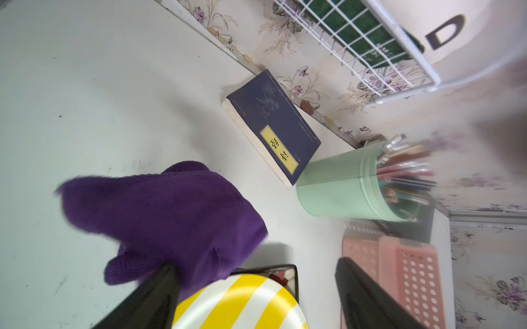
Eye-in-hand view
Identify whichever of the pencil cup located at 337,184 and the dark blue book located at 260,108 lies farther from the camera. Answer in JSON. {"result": "dark blue book"}
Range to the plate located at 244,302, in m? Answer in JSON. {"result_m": 0.258}
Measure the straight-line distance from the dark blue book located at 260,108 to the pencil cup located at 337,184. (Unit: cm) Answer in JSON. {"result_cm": 18.0}
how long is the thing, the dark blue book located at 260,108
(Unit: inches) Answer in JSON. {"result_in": 7.2}
